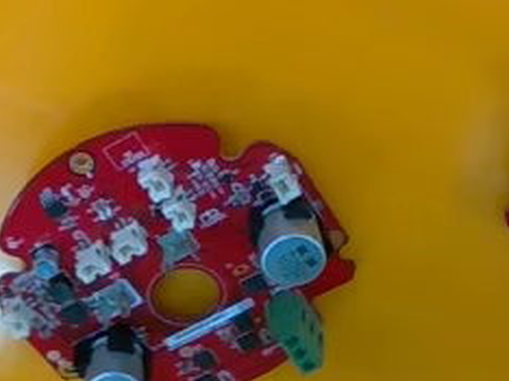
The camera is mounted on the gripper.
Question: Suppose two copies of the red circuit board at column 92, row 190 slid sideways at the same speed in opposite directions. Which way, left or right, is the one that exits the photo first going?
Answer: left

Question: In a left-right mirrored copy of this photo, which side shows the red circuit board at column 92, row 190, right or left?
Answer: right

